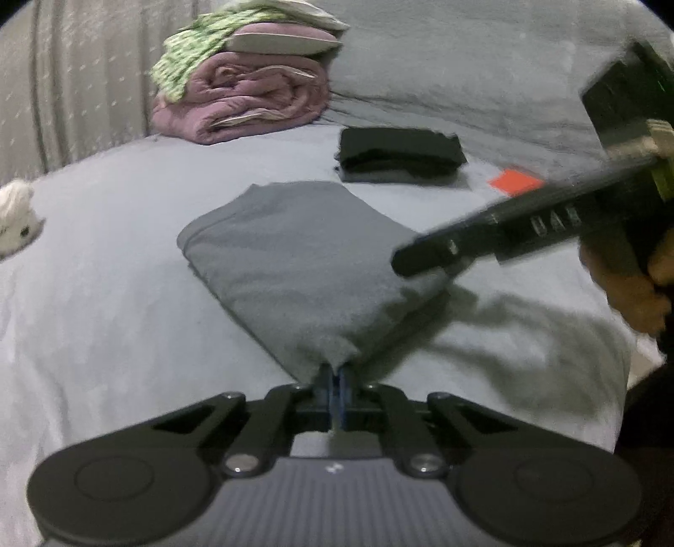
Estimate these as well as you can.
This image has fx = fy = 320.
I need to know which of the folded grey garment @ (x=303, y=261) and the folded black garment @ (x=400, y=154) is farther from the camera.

the folded black garment

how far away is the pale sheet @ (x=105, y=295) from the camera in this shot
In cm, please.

21.9 cm

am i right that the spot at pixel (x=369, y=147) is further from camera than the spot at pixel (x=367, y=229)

yes

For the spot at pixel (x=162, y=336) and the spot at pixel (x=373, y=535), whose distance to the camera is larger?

the spot at pixel (x=162, y=336)

